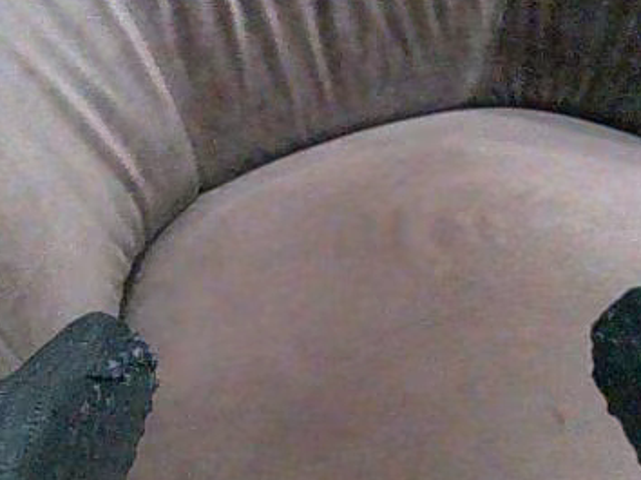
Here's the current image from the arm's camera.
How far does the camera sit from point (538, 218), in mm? The range from the camera to point (538, 218) is 625 millimetres.
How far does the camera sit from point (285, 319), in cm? The camera is separated from point (285, 319) by 55.5 centimetres.
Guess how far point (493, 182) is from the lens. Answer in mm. Relative to the camera, point (493, 182) sits at a depth of 671 millimetres.
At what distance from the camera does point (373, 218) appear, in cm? Point (373, 218) has a depth from the camera of 63.8 centimetres.
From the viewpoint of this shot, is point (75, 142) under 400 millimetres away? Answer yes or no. No
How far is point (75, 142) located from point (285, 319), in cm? Measured in 3D, the distance from point (75, 142) to point (285, 319) is 19.7 centimetres.
